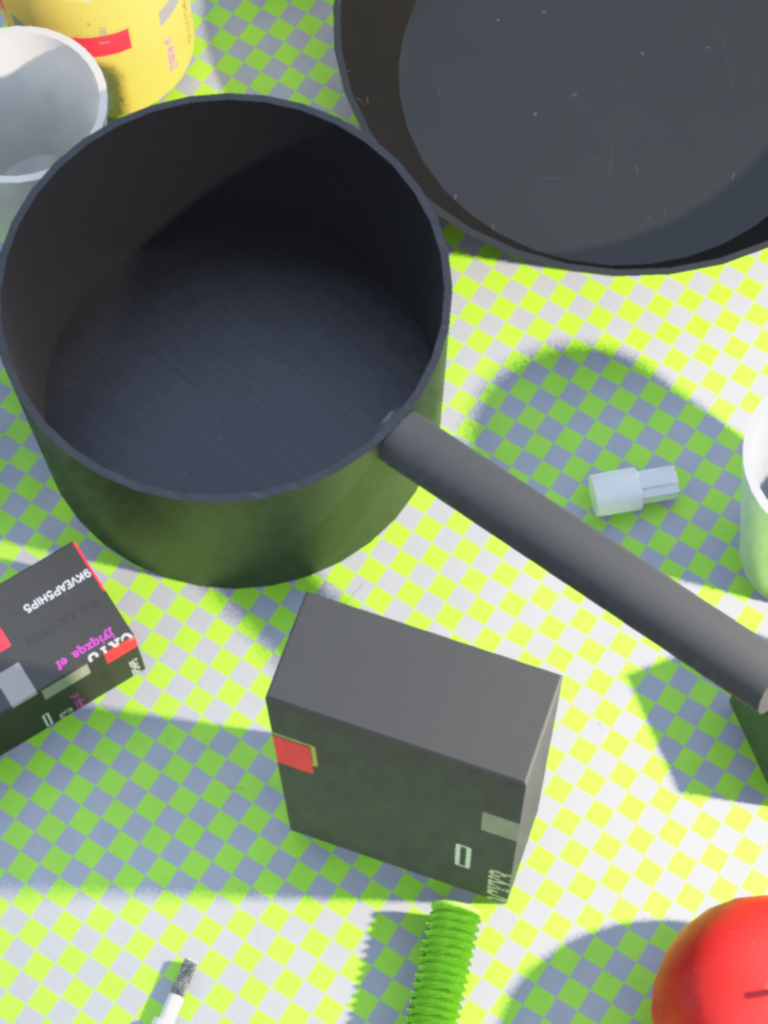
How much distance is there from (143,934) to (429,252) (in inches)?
10.96

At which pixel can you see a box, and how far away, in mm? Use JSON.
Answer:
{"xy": [410, 745], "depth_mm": 722}

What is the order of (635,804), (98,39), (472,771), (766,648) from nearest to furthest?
(472,771) < (766,648) < (635,804) < (98,39)

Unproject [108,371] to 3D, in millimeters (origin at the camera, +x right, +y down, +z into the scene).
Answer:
(-112, -57, 951)

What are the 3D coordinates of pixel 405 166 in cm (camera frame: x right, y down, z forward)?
(0.9, -14.1, 95.2)

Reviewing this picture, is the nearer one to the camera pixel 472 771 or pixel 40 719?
pixel 472 771

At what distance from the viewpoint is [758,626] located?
0.910m

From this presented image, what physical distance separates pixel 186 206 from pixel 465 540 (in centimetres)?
18.1

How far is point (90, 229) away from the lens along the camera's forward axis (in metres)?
0.932

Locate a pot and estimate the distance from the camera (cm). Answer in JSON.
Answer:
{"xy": [274, 364], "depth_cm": 95.1}

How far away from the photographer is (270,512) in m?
0.845

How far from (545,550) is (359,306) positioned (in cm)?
19.1

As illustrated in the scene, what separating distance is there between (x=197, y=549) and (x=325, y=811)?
0.373ft

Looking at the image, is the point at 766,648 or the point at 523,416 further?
the point at 523,416

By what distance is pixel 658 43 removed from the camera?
3.303ft

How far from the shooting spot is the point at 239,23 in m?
1.018

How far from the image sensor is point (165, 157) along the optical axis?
3.023 ft

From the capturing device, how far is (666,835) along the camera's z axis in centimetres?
87.9

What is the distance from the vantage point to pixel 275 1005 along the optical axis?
857mm
